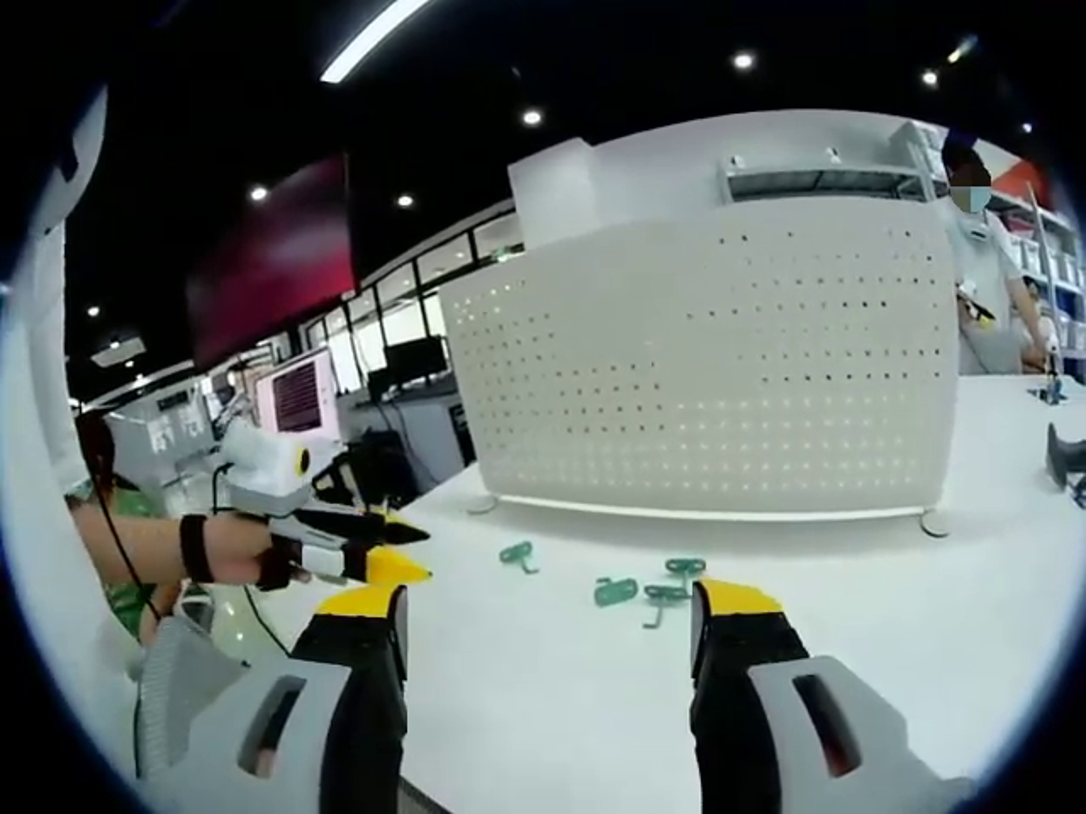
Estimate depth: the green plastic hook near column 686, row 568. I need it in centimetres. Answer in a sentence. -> Looking through the camera, the green plastic hook near column 686, row 568 is about 33.1 cm away.
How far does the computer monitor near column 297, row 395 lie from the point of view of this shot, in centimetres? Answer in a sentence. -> The computer monitor near column 297, row 395 is at a depth of 72.2 cm.
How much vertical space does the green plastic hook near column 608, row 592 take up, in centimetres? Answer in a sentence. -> The green plastic hook near column 608, row 592 stands 2.2 cm high.
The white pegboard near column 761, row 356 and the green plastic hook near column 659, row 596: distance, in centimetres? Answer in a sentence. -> distance from the white pegboard near column 761, row 356 to the green plastic hook near column 659, row 596 is roughly 27.1 cm
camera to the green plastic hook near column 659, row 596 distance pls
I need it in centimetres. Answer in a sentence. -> Relative to the camera, the green plastic hook near column 659, row 596 sits at a depth of 31.1 cm.
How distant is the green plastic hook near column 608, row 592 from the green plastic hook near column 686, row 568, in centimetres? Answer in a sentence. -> The real-world distance between the green plastic hook near column 686, row 568 and the green plastic hook near column 608, row 592 is approximately 8.6 cm.
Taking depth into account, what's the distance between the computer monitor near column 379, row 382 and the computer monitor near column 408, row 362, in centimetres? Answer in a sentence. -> A string stretched from the computer monitor near column 379, row 382 to the computer monitor near column 408, row 362 would measure 30.2 cm.
